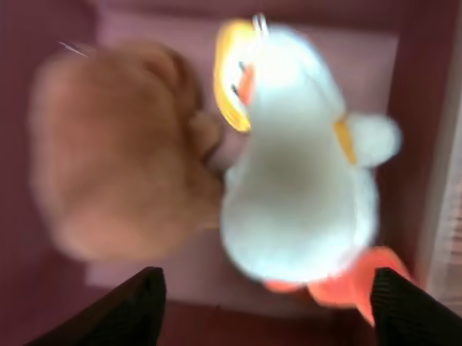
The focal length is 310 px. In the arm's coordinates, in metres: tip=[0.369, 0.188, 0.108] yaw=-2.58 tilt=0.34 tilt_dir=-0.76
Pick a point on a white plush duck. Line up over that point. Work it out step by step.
White plush duck: at (294, 183)
Spot straight below the gripper: (272, 237)
Gap right in the picture ≈ 0.009 m
Gap up in the picture ≈ 0.026 m
Picture right, in the arm's axes = (cos(yaw), sin(yaw)) = (cos(-2.58), sin(-2.58)) = (-0.846, -0.533)
Picture up, in the arm's axes = (-sin(yaw), cos(yaw)) = (0.533, -0.846)
Move = gap right * picture right + gap up * picture up = 0.009 * (-0.846, -0.533) + 0.026 * (0.533, -0.846) = (0.006, -0.027) m
New position = tip + move = (0.369, 0.188) + (0.006, -0.027) = (0.375, 0.161) m
Length of the move = sqrt(0.006^2 + (-0.027)^2) = 0.028 m
Lined up already (within 0.02 m)? 0.028 >= 0.02, so no
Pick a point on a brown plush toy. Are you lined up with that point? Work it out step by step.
Brown plush toy: at (115, 164)
Spot straight below the gripper: (272, 237)
Gap right in the picture ≈ -0.065 m
Gap up in the picture ≈ 0.034 m
Picture right, in the arm's axes = (cos(yaw), sin(yaw)) = (cos(-2.58), sin(-2.58)) = (-0.846, -0.533)
Picture up, in the arm's axes = (-sin(yaw), cos(yaw)) = (0.533, -0.846)
Move = gap right * picture right + gap up * picture up = -0.065 * (-0.846, -0.533) + 0.034 * (0.533, -0.846) = (0.073, 0.006) m
New position = tip + move = (0.369, 0.188) + (0.073, 0.006) = (0.442, 0.194) m
Length of the move = sqrt(0.073^2 + 0.006^2) = 0.073 m
Lined up (within 0.02 m)? 0.073 >= 0.02, so no
